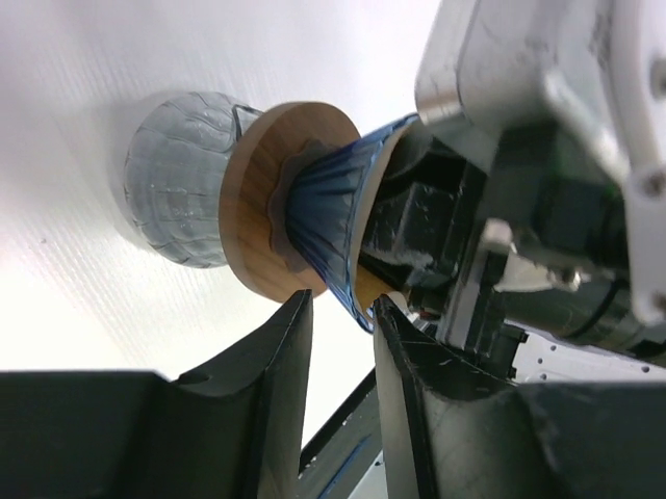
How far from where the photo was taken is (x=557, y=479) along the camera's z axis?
29 mm

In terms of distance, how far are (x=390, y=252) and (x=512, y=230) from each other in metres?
0.051

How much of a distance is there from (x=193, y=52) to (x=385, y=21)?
20.9 centimetres

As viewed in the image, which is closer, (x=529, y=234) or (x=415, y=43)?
(x=529, y=234)

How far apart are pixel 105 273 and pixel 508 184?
0.786 ft

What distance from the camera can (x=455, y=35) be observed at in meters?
0.061

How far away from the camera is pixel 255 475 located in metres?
0.067

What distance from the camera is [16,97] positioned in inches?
7.40

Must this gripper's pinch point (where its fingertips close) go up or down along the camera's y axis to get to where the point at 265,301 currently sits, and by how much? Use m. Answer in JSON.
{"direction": "down", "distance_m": 0.024}

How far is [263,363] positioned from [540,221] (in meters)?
0.058

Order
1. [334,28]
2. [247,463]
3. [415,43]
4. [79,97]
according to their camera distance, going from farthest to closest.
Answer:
[415,43] > [334,28] > [79,97] > [247,463]

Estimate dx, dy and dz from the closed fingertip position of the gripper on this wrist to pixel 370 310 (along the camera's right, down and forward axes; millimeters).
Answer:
(12, 4, 8)

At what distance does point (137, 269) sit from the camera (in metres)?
0.251

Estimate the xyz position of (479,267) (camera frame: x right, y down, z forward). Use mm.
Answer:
(37, 5, 107)

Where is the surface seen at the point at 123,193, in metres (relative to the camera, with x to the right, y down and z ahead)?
(-0.125, -0.033, 0.234)

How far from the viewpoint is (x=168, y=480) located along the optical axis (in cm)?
3.8

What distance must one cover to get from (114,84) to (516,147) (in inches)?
9.00

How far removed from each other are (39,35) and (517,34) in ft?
0.741

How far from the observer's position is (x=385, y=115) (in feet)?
1.349

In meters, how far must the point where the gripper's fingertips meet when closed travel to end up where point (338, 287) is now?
0.006

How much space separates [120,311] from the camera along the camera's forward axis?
0.248 m

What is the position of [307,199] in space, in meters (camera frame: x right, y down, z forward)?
(-0.013, -0.021, 0.169)

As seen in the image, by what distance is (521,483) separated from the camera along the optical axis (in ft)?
0.105

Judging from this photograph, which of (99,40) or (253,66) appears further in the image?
(253,66)

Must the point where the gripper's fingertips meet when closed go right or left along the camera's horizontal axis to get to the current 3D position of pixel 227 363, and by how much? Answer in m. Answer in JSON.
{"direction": "left", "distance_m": 0.023}

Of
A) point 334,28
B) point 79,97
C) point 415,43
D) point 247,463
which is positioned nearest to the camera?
point 247,463

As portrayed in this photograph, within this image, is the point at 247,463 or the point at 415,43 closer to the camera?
the point at 247,463
